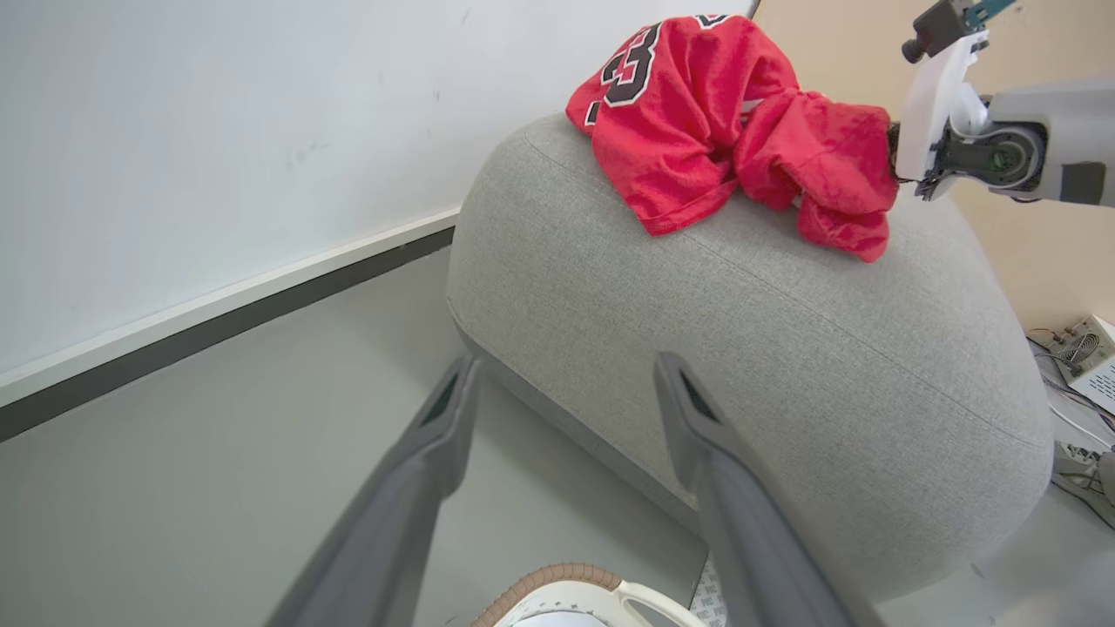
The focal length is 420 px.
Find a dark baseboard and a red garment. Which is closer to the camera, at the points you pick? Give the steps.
Dark baseboard: at (141, 358), depth: about 42.5 cm
Red garment: at (699, 77), depth: about 32.7 cm
Compare the depths: 32.7 < 42.5
Closer: red garment
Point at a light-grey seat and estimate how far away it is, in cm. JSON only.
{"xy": [861, 362], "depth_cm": 29.9}
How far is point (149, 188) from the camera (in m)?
0.355
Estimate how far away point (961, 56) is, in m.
0.245
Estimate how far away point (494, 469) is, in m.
0.492
